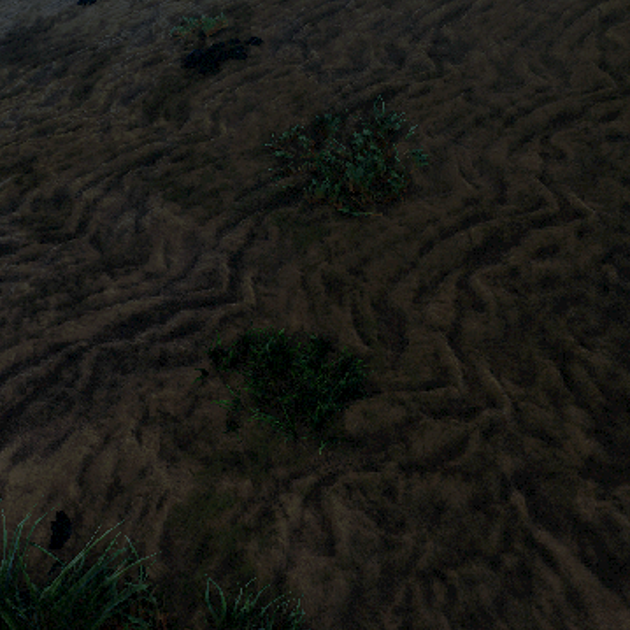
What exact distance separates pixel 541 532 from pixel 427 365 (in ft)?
2.71

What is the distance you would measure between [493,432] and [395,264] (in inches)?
45.3

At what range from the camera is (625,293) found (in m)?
2.76

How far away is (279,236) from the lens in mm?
3498

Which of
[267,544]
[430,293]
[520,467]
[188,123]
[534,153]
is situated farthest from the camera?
[188,123]

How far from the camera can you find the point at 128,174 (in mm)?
4257

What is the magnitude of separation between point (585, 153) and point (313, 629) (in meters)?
3.12

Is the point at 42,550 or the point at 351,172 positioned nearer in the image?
the point at 42,550

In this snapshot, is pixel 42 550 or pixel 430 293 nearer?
pixel 42 550

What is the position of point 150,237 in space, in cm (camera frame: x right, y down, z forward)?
(-108, -52, 367)

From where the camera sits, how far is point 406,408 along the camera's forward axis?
247 cm

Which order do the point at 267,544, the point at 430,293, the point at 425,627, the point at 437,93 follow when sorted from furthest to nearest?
the point at 437,93 > the point at 430,293 > the point at 267,544 > the point at 425,627

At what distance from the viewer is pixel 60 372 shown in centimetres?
270

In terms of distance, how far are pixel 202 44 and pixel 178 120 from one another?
1615 mm

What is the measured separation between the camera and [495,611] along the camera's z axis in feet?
6.11

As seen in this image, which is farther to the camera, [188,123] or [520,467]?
[188,123]

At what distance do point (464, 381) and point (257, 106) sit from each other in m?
3.24

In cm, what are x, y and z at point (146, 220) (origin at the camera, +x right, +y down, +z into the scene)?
(-114, -66, 376)

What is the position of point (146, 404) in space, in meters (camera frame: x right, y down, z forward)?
(-0.73, 0.37, 2.52)

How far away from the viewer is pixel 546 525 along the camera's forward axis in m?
2.07

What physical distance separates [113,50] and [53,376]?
4.92 meters

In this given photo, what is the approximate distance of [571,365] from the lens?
2511 millimetres

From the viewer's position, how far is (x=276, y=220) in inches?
141
